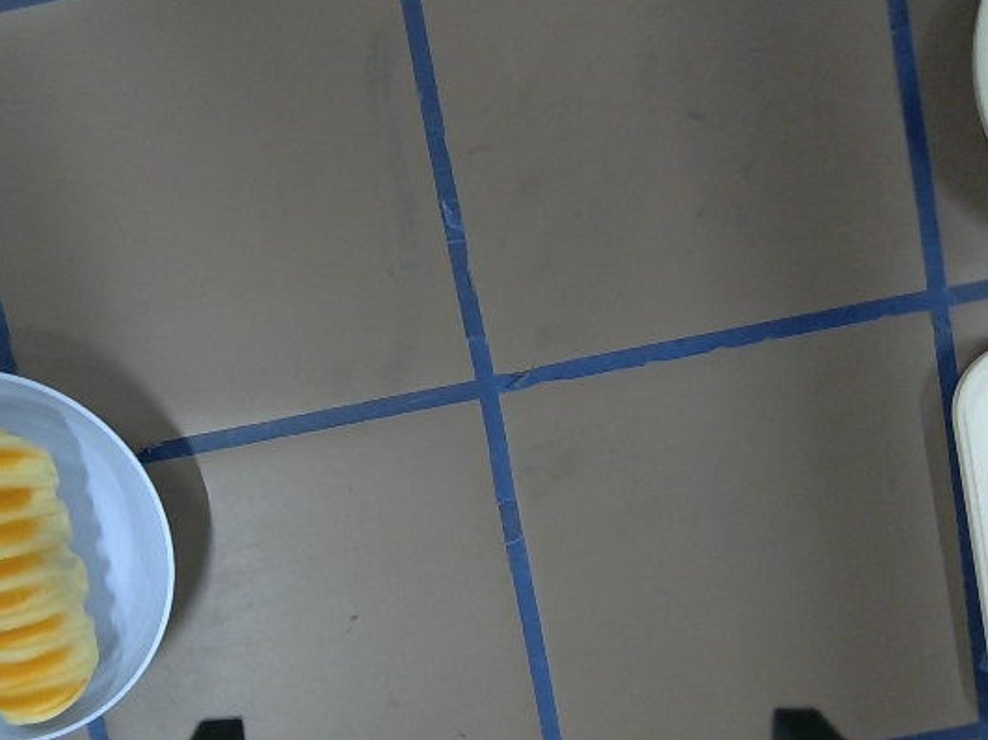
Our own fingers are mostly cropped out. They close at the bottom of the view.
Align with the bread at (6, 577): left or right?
Left.
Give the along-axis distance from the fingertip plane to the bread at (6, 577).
Approximately 0.261 m.
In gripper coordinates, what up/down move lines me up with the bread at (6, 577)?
0.048 m down.
